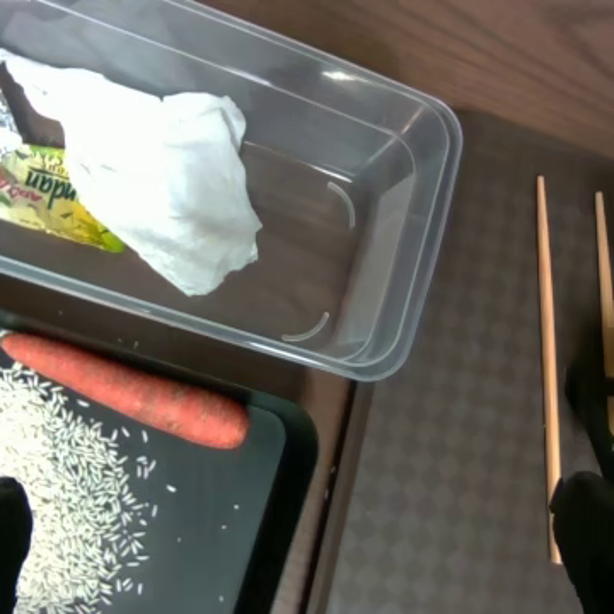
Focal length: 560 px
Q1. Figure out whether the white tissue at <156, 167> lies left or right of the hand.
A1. left

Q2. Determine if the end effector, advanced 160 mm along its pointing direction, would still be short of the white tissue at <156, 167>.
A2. yes

